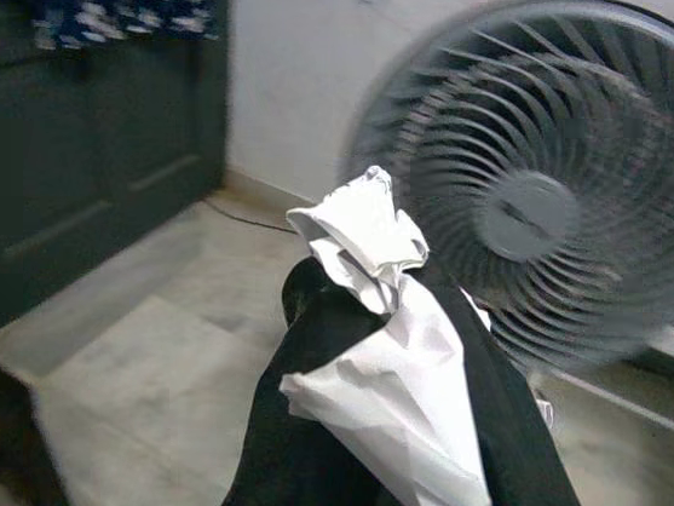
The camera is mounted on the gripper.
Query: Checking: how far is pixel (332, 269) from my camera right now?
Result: Approximately 70 mm.
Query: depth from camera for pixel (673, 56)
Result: Approximately 277 mm.
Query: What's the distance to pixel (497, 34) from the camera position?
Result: Approximately 290 mm.
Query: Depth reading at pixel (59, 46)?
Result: Approximately 810 mm.
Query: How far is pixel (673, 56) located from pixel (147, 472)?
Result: Approximately 882 mm.
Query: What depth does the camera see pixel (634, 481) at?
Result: Approximately 917 mm.
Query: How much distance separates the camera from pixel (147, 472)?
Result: Approximately 821 mm.
